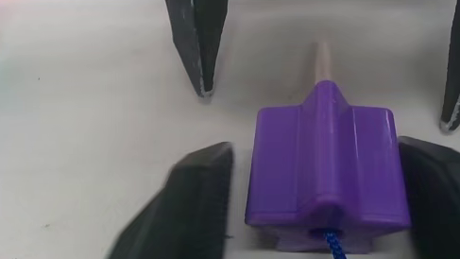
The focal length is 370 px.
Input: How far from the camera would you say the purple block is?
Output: That's 7.0 cm.
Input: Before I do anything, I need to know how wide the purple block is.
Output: 3.2 cm wide.
